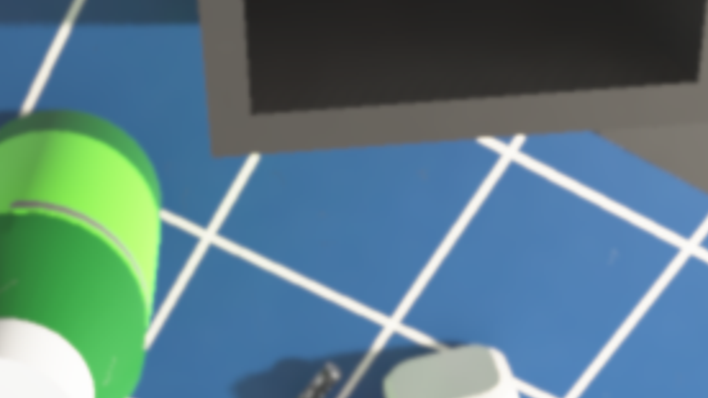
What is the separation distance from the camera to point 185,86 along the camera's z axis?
0.909ft

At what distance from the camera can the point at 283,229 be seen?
0.966ft

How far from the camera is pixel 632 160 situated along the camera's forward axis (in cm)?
29.6

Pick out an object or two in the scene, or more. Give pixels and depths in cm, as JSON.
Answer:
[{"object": "bottle", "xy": [32, 306], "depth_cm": 20.5}]

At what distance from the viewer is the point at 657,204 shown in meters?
0.302

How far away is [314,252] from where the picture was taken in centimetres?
29.8

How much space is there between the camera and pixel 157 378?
0.308 metres

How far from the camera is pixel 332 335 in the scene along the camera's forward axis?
30.8 centimetres

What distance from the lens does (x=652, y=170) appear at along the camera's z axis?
0.298m
